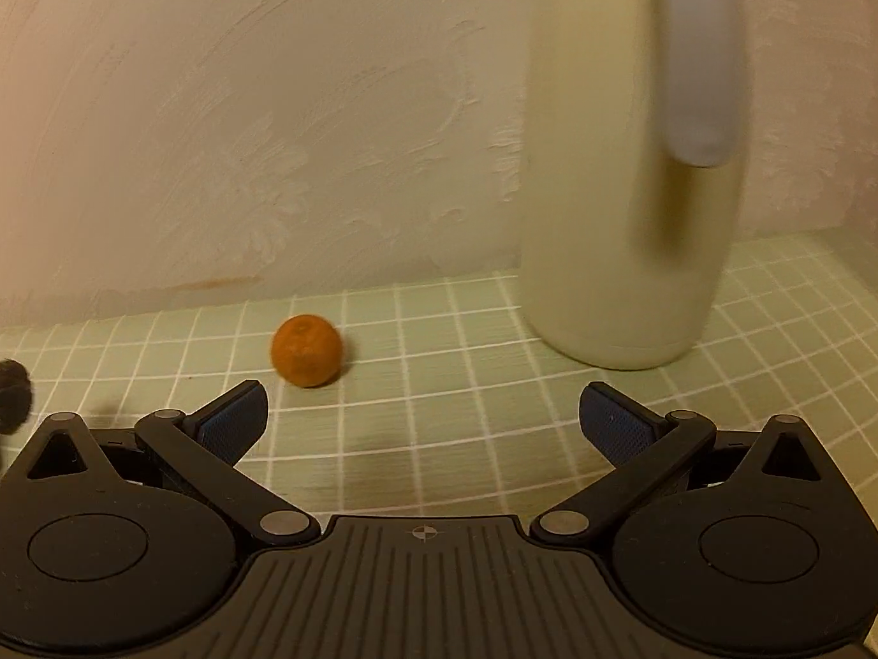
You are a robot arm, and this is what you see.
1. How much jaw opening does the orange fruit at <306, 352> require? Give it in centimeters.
4.1 cm, roughly.
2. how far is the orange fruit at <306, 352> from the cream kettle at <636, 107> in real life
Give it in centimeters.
They're about 20.7 cm apart.
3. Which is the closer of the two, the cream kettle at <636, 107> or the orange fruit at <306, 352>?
The closer one is the cream kettle.
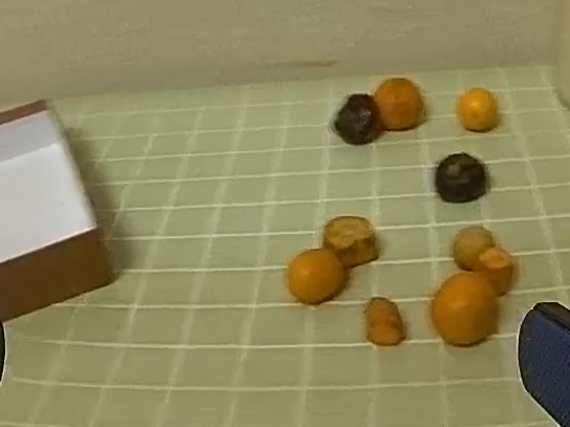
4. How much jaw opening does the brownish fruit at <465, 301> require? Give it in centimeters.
3.8 cm, roughly.
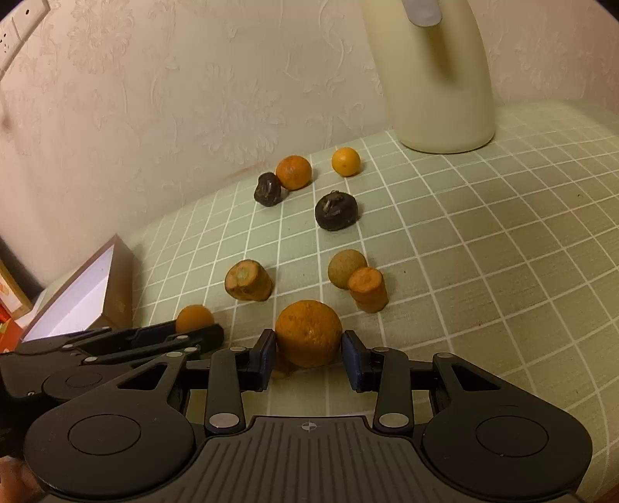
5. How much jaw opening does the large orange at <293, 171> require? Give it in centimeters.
4.0 cm, roughly.
